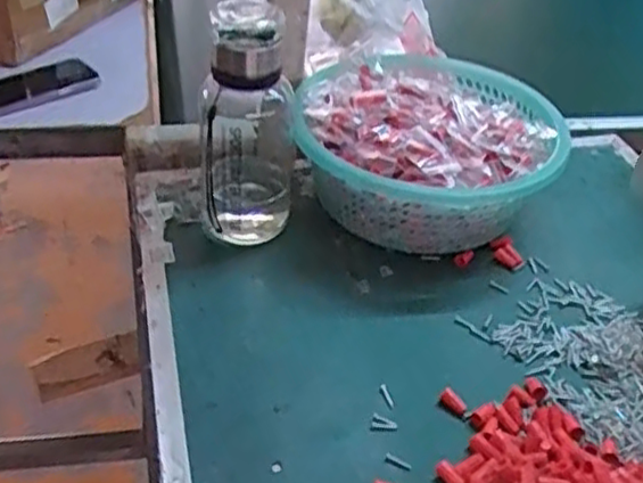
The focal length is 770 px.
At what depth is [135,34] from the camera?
1.262 metres

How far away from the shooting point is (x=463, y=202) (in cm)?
70.8

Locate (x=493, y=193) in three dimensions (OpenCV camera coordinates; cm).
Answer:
(15.7, -4.4, 71.0)

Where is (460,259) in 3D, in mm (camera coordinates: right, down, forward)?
(138, 18, 769)

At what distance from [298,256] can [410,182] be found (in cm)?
13.4

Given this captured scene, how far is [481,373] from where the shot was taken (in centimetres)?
65.2

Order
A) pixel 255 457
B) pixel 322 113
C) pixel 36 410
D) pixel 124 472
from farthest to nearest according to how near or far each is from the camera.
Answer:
pixel 36 410, pixel 124 472, pixel 322 113, pixel 255 457

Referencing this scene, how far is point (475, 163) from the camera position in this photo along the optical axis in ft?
2.436

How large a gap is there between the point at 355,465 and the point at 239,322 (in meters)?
0.174

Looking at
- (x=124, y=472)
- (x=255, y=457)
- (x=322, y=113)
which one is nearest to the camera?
(x=255, y=457)

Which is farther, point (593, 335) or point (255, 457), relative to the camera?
point (593, 335)

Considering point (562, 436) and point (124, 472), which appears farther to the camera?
point (124, 472)

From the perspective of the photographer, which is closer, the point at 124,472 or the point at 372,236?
the point at 372,236

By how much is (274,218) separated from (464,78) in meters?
0.306

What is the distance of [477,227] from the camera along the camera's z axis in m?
0.750

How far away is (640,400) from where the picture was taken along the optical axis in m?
0.640

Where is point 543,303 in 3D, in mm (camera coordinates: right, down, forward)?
(208, 58, 729)

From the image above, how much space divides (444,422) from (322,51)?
64.4cm

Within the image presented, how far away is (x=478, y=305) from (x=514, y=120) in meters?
0.211

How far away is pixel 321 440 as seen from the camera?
0.592m

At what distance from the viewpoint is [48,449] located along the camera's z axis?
4.278 ft

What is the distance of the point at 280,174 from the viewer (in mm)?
785

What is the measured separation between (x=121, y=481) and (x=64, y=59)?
2.336 feet
